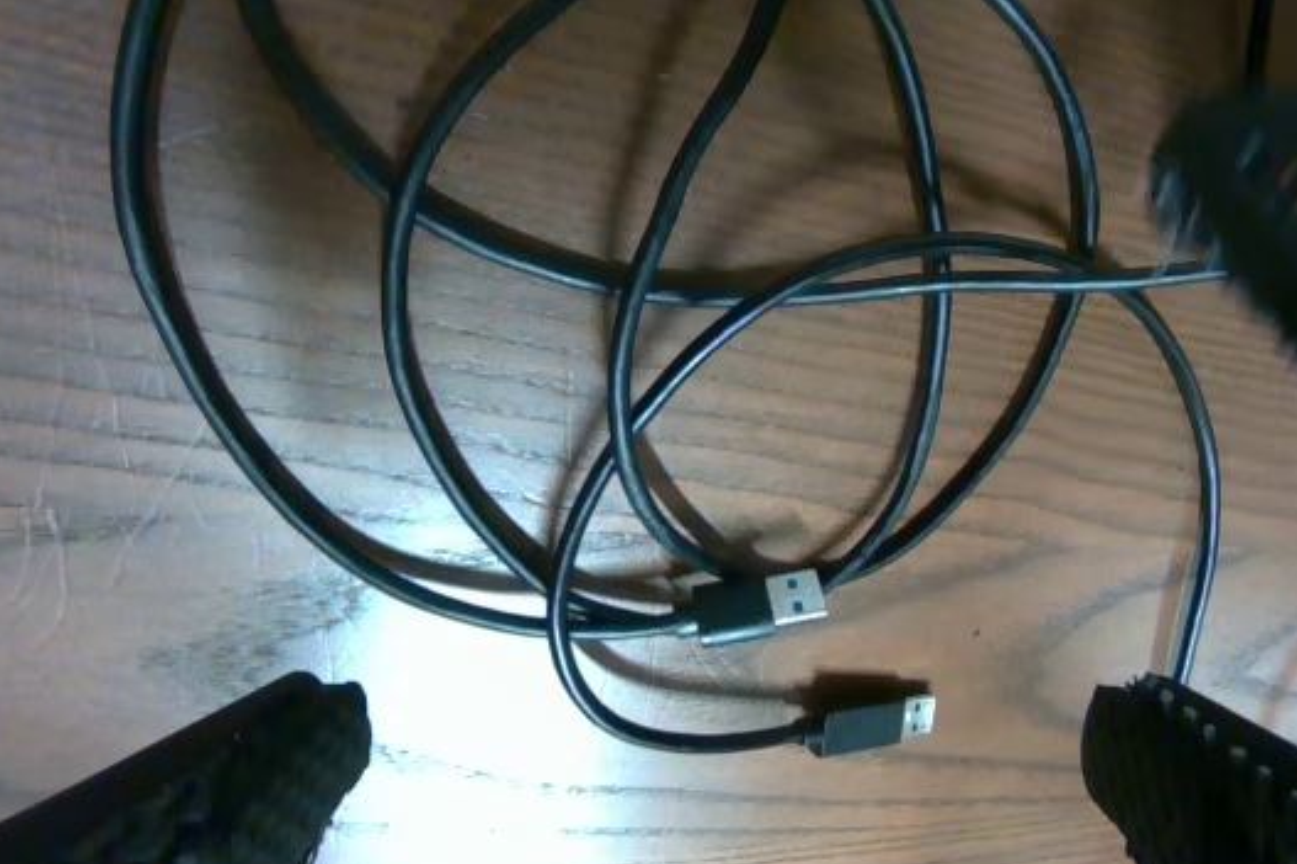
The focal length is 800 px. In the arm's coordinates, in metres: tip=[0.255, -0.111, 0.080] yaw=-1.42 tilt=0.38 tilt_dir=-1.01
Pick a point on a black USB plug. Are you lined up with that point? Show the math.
Black USB plug: at (742, 609)
Where the gripper would land: (590, 486)
Gap right in the image ≈ 0.033 m
Gap up in the image ≈ -0.032 m
Image right, in the arm's axes = (cos(yaw), sin(yaw)) = (cos(-1.42), sin(-1.42)) = (0.150, -0.989)
Image up, in the arm's axes = (-sin(yaw), cos(yaw)) = (0.989, 0.150)
Move = gap right * image right + gap up * image up = 0.033 * (0.150, -0.989) + (-0.032) * (0.989, 0.150) = (-0.027, -0.037) m
Goal = tip + move = (0.255, -0.111) + (-0.027, -0.037) = (0.228, -0.148) m
Length of the move = sqrt((-0.027)^2 + (-0.037)^2) = 0.046 m
Lined up (within 0.02 m)? 0.046 >= 0.02, so no
